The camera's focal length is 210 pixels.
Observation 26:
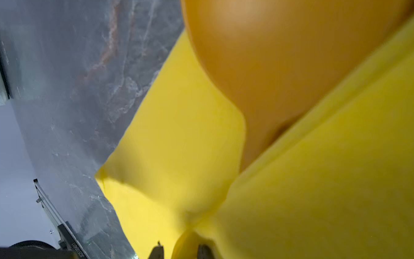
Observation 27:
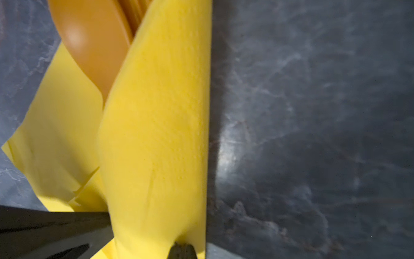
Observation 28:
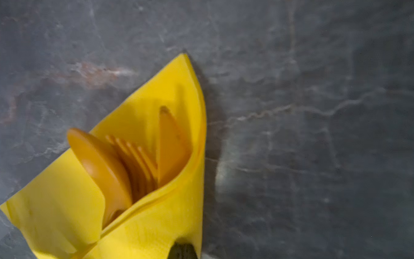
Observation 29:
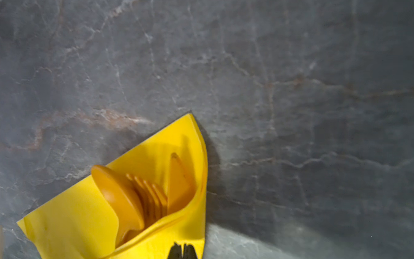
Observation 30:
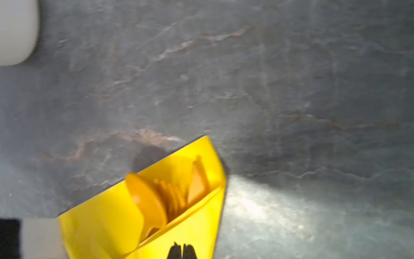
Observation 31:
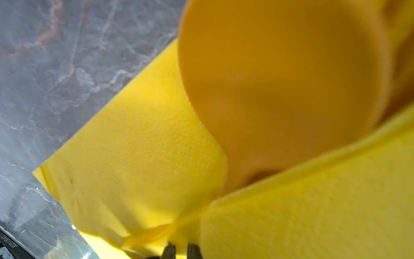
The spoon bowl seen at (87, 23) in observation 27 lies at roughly seventy-one millimetres from the camera.
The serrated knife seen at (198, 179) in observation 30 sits one hundred twenty-nine millimetres from the camera.
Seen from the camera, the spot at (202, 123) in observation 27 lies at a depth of seventy-four millimetres.
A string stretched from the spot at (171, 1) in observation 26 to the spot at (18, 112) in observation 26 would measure four hundred seventy-five millimetres.
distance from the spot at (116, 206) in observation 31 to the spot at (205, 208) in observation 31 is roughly fifty-six millimetres
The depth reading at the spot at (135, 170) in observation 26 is one hundred eleven millimetres.
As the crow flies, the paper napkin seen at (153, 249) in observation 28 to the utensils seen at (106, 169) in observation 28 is forty millimetres.
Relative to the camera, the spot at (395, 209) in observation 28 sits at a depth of sixty-seven millimetres.
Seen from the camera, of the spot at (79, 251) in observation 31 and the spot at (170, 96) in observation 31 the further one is the spot at (79, 251) in observation 31.
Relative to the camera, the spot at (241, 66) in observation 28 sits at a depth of sixty-nine millimetres.
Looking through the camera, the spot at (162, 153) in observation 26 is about ninety-three millimetres away.
